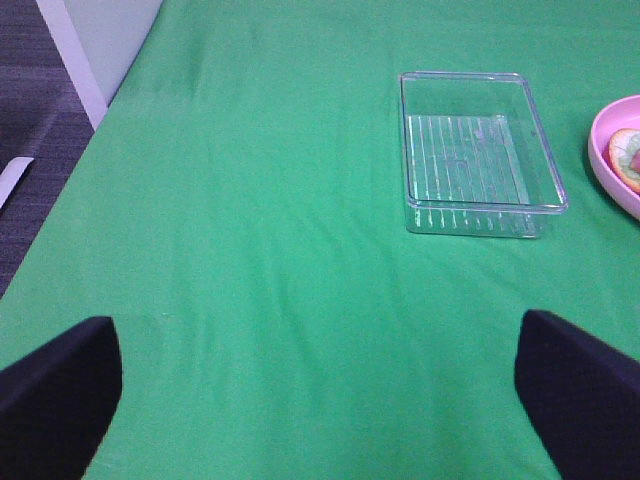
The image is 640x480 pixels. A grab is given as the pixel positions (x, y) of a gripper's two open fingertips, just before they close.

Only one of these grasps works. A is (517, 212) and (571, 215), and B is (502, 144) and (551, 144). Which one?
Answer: B

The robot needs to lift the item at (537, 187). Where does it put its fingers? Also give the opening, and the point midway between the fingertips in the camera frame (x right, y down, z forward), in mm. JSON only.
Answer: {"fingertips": [[500, 142], [560, 161]], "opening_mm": 58, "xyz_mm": [209, -65, 490]}

